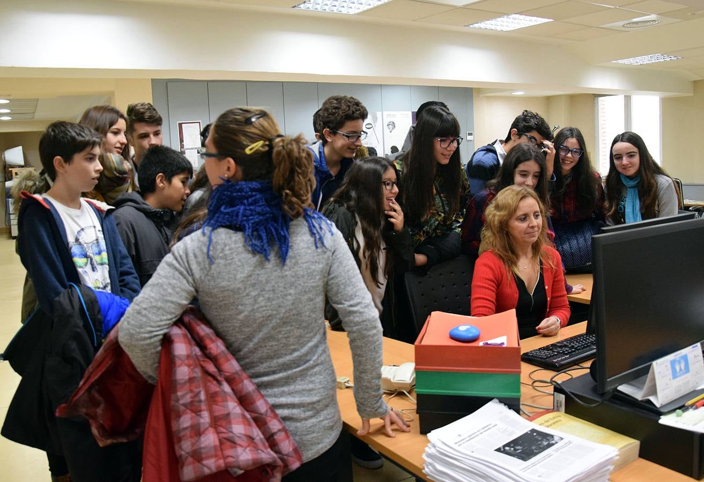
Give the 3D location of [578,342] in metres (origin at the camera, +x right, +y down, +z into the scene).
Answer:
(0.77, 0.35, 2.01)

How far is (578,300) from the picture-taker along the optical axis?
9.26 ft

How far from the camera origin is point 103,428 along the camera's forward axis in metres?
1.36

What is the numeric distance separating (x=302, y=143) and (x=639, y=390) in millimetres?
973

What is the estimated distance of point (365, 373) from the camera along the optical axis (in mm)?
1394

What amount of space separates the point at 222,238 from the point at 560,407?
36.9 inches

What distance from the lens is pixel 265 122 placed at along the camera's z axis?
1.29 m

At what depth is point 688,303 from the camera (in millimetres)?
1481

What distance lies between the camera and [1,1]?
3822 mm

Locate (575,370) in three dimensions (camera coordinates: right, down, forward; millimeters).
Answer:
(683, 396, 1809)

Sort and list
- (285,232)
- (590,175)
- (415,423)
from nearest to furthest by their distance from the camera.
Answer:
1. (285,232)
2. (415,423)
3. (590,175)

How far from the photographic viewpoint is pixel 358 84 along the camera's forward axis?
816 centimetres

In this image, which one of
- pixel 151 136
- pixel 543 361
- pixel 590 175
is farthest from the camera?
pixel 590 175

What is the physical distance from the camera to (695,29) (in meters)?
6.62

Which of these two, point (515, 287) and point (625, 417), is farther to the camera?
point (515, 287)

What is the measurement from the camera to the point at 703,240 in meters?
1.51

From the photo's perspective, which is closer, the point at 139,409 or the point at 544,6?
the point at 139,409

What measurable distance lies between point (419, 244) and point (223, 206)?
151 cm

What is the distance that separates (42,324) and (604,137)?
37.7ft

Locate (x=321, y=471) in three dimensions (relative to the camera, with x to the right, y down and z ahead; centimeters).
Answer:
(-7, 53, 137)

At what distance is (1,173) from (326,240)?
16936 mm

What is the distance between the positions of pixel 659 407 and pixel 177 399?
106 cm

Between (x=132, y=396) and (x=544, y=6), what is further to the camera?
(x=544, y=6)
